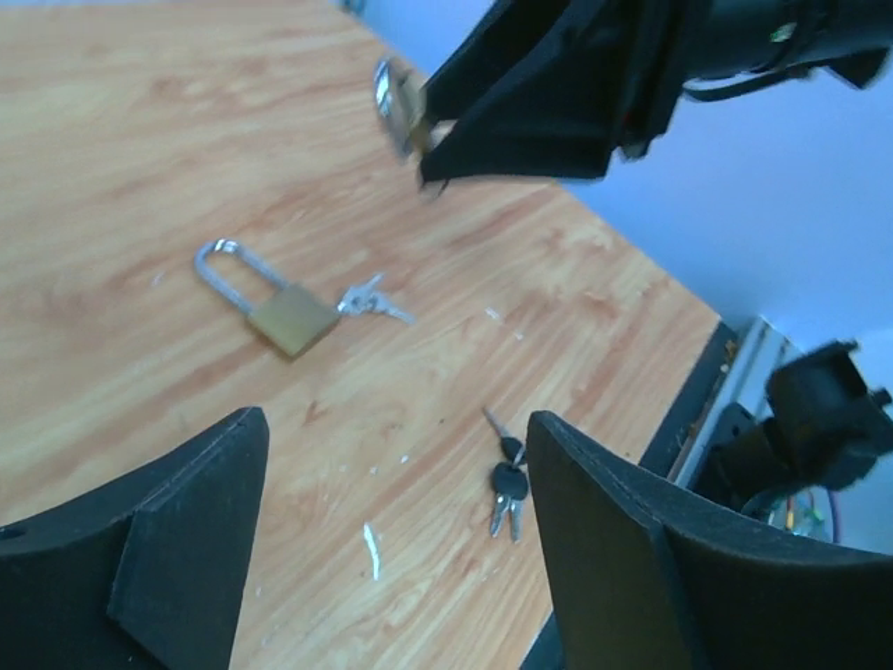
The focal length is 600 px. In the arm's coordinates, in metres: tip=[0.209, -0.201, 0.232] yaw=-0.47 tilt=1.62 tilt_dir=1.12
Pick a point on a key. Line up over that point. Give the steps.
Key: pixel (508, 480)
Going straight down, the gripper lands at: (238, 658)
Error right in the picture ≈ 0.166 m
Error up in the picture ≈ 0.135 m
Picture right, in the arm's axes = (cos(yaw), sin(yaw)) = (cos(-0.47), sin(-0.47)) = (0.892, -0.453)
Picture up, in the arm's axes = (-sin(yaw), cos(yaw)) = (0.453, 0.892)
Move = error right × picture right + error up × picture up = 0.166 × (0.892, -0.453) + 0.135 × (0.453, 0.892) = (0.209, 0.045) m
Target = tip + move = (0.209, -0.201) + (0.209, 0.045) = (0.418, -0.156) m
Length of the move = √(0.209² + 0.045²) = 0.214 m
Already lined up (within 0.02 m)? 0.214 ≥ 0.02, so no
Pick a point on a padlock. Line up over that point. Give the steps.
Padlock: pixel (290, 317)
Going straight down, the gripper lands at: (238, 658)
Error right in the picture ≈ -0.009 m (measured in the arm's xy plane; from this camera angle, the point appears right of the landing spot)
Error up in the picture ≈ 0.223 m
Picture right, in the arm's axes = (cos(yaw), sin(yaw)) = (cos(-0.47), sin(-0.47)) = (0.892, -0.453)
Picture up, in the arm's axes = (-sin(yaw), cos(yaw)) = (0.453, 0.892)
Move = error right × picture right + error up × picture up = -0.009 × (0.892, -0.453) + 0.223 × (0.453, 0.892) = (0.093, 0.203) m
Target = tip + move = (0.209, -0.201) + (0.093, 0.203) = (0.302, 0.002) m
Length of the move = √(0.093² + 0.203²) = 0.223 m
Already lined up (within 0.02 m)? 0.223 ≥ 0.02, so no
